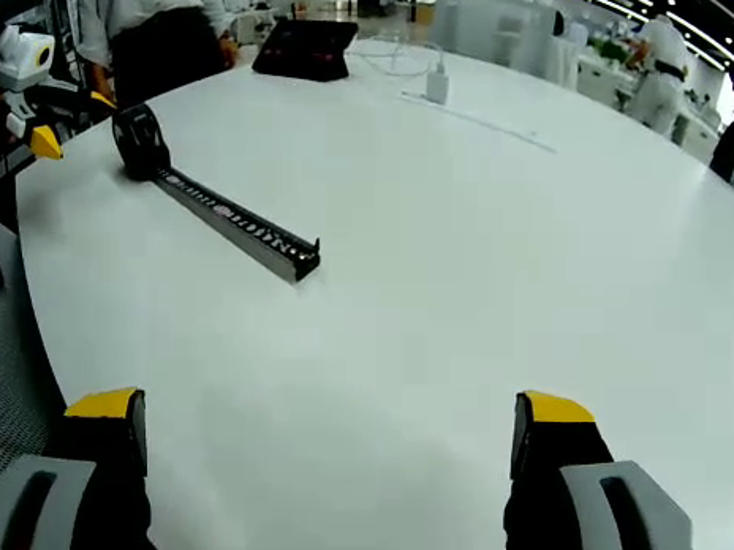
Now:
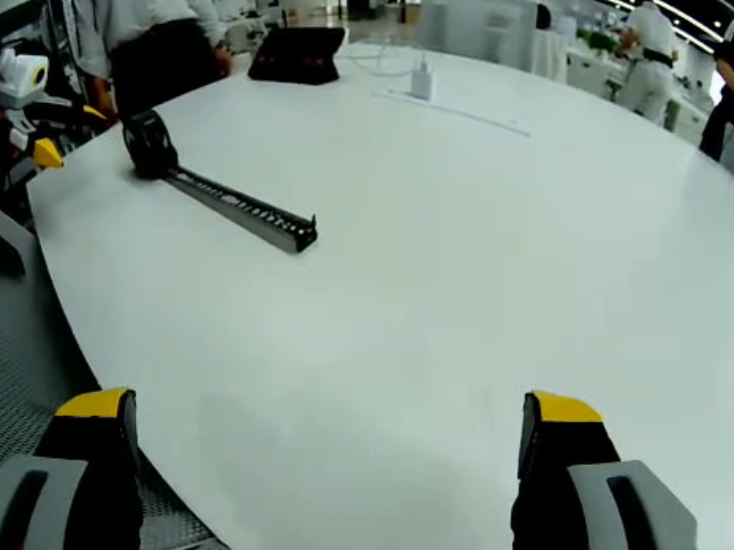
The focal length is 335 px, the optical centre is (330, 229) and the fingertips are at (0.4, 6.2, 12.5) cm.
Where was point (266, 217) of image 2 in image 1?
[262, 235]
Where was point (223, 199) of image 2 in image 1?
[215, 210]
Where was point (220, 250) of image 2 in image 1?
[209, 270]
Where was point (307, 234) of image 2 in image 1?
[309, 260]
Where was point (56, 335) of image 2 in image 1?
[30, 348]
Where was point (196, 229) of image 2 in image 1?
[185, 241]
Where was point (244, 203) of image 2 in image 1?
[238, 216]
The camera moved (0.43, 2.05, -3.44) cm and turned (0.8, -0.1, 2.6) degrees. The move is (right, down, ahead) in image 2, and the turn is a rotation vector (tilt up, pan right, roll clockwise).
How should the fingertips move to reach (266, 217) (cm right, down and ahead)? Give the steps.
In image 1: (262, 235)
Lens distortion: small
With the camera's turn undone = (262, 235) rotated by (-0.8, 0.1, -2.6) degrees = (263, 243)
Parallax in y = 243 − 217 = 26 px
Pixels from centre = 243 − 229 = 14 px
Depth = (focal length × move down − pixels from centre × move ahead) / parallax = (335 × 2.05 − 14 × (-3.44)) / 26 = (686.75 − (-48.16)) / 26 = 734.91 / 26 = 28.3 cm
Right of the camera = (x − centre x) × depth / focal length = (266 − 330) × 28.3 / 335 = -5.4 cm
Down from the camera = (y − centre y) × depth / focal length = (217 − 229) × 28.3 / 335 = -1.0 cm
Offset = (right, down, depth) − fingertips = (-5.4, -1.0, 28.3) − (0.4, 6.2, 12.5) = (-5.8, -7.2, 15.8) cm
If I closed now, would that point be between the fingertips? no
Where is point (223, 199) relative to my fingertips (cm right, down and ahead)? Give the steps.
In image 1: (215, 210)
Lens distortion: small
With the camera's turn undone = (215, 210) rotated by (-0.8, 0.1, -2.6) degrees = (215, 220)
Parallax in y = 220 − 199 = 21 px
Pixels from centre = 220 − 229 = -9 px
Depth = (focal length × move down − pixels from centre × move ahead) / parallax = (335 × 2.05 − (-9) × (-3.44)) / 21 = (686.75 − 30.96) / 21 = 655.79 / 21 = 31.2 cm
Right of the camera ≈ -10.3 cm
Down from the camera ≈ -2.9 cm
Offset = (right, down, depth) − fingertips = (-10.3, -2.9, 31.2) − (0.4, 6.2, 12.5) = (-10.7, -9.1, 18.7) cm
If I closed now, would that point be between the fingertips? no
